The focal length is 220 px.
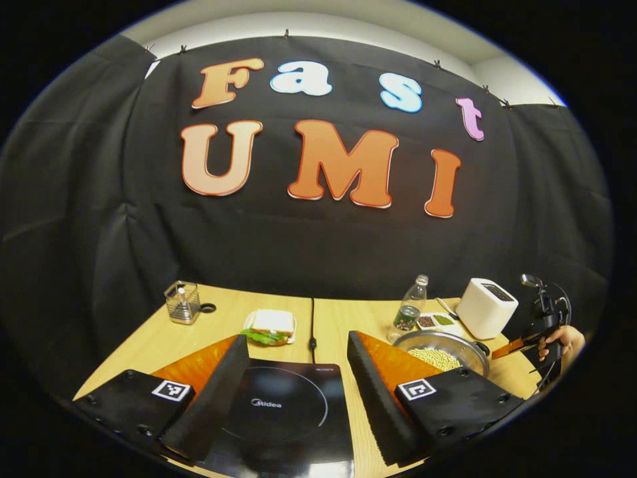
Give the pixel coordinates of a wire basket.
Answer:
[182,302]

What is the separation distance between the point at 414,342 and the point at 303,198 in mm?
544

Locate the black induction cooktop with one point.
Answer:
(280, 405)

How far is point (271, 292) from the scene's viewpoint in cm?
72.2

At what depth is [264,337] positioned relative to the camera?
1.432 ft

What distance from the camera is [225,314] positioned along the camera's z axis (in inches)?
21.56

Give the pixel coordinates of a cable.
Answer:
(312,328)

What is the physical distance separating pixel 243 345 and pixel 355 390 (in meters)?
0.360

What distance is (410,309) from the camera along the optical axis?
47.8 cm

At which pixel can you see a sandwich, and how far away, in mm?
(270, 325), 476 mm

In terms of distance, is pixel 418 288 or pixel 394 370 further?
pixel 418 288

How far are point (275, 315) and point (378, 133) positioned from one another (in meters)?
0.670

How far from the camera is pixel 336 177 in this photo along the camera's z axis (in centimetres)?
59.0

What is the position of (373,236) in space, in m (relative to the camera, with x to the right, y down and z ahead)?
(0.176, -0.008, 0.659)

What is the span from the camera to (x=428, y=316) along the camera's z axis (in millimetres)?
616

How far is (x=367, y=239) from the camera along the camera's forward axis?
0.663 metres

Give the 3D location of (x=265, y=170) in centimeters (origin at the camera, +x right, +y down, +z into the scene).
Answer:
(-15.1, -23.1, 57.7)

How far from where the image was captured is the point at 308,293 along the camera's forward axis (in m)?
0.726

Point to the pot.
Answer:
(471, 350)

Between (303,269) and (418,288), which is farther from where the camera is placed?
(303,269)

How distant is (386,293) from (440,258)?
25.6cm

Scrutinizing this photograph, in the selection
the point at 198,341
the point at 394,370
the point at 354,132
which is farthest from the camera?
the point at 354,132
